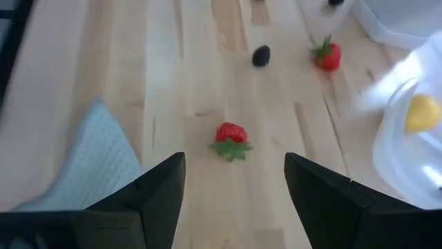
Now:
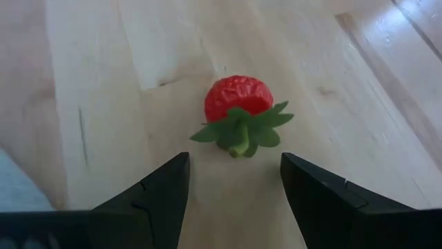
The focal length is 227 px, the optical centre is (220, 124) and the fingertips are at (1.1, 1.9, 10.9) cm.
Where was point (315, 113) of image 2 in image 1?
[267, 150]
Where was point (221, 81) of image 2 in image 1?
[226, 123]
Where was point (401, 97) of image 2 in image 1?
[310, 150]
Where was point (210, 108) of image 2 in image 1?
[218, 135]
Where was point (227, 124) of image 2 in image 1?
[224, 144]
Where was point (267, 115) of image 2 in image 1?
[242, 144]
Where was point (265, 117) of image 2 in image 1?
[240, 145]
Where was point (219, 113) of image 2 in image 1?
[222, 138]
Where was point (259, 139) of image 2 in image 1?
[235, 154]
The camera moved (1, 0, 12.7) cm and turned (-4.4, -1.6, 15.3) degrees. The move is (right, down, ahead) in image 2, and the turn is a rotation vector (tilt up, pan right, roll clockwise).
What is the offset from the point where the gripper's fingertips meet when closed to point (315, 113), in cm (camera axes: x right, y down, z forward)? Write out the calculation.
Match in image 1: (267, 150)
Lens distortion: small
With the camera's turn undone = (267, 150) rotated by (4.4, 1.6, -15.3) degrees = (276, 119)
Disparity in x = 276 - 315 = -39 px
Pixels from centre = 276 - 220 = 56 px
Depth = (focal length × move right - pixels from centre × move ahead) / disparity = (227 × 1 - 56 × 12.7) / (-39) = (227 - 711.2) / (-39) = -484.2 / (-39) = 12.4 cm
Right of the camera = (x - centre x) × depth / focal length = (315 - 220) × 12.4 / 227 = 5.2 cm
Down from the camera = (y - centre y) × depth / focal length = (113 - 124) × 12.4 / 227 = -0.6 cm
From the fingertips = (right, down, depth) - fingertips = (5.2, -0.6, 12.4) - (1.1, 1.9, 10.9) = (4.1, -2.5, 1.5) cm
Between the fingers? no
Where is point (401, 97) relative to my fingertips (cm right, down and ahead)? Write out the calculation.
Match in image 1: (310, 150)
Lens distortion: small
With the camera's turn undone = (310, 150) rotated by (4.4, 1.6, -15.3) degrees = (319, 107)
Disparity in x = 319 - 401 = -82 px
Pixels from centre = 319 - 220 = 99 px
Depth = (focal length × move right - pixels from centre × move ahead) / disparity = (227 × 1 - 99 × 12.7) / (-82) = (227 - 1257.3) / (-82) = -1030.3 / (-82) = 12.6 cm
Right of the camera ≈ 10.2 cm
Down from the camera ≈ -1.5 cm
From the fingertips = (right, down, depth) - fingertips = (10.2, -1.5, 12.6) - (1.1, 1.9, 10.9) = (9.1, -3.4, 1.7) cm
Between the fingers? no
